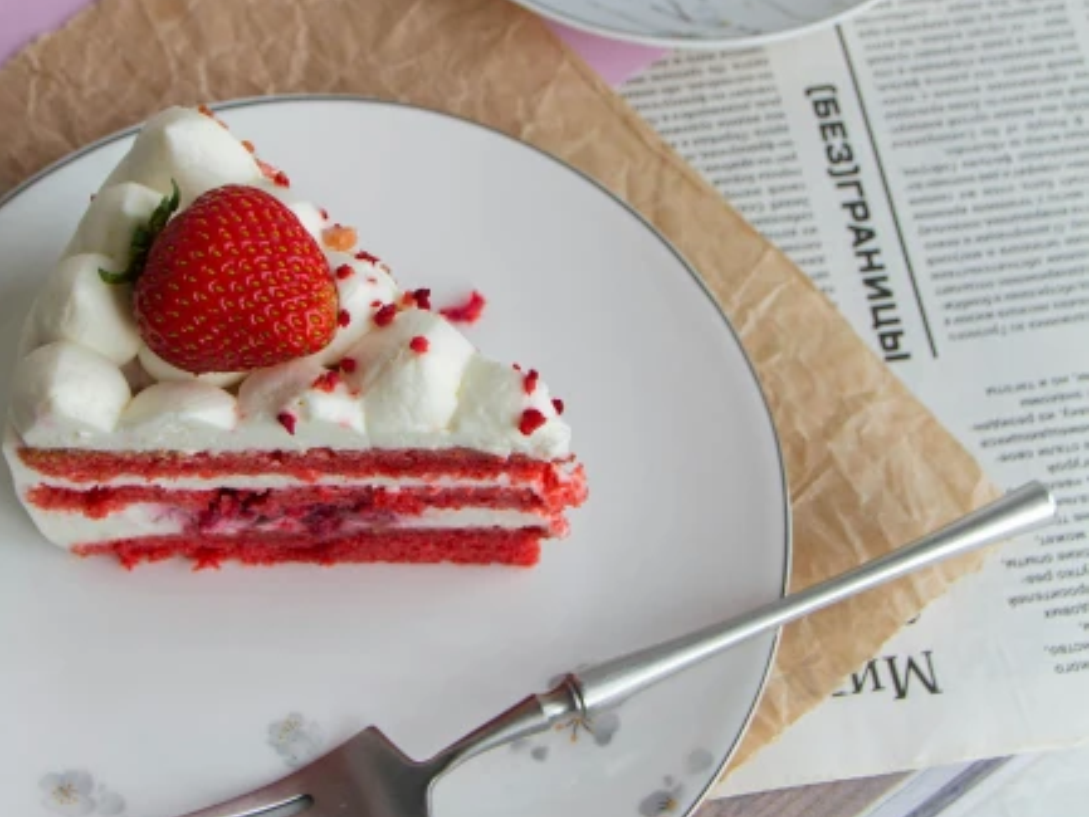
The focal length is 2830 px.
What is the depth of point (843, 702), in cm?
57.9
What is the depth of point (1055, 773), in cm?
62.1
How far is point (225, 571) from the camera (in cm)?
57.3
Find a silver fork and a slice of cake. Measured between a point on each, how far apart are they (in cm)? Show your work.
Silver fork: at (393, 793), depth ≈ 54.1 cm
Slice of cake: at (267, 385), depth ≈ 55.2 cm
Offset across the image ≈ 8.1 cm
Depth offset = 55.2 − 54.1 = 1.1 cm
Total distance = √(offset across the image² + depth offset²) = √(8.1² + 1.1²) = 8.2 cm
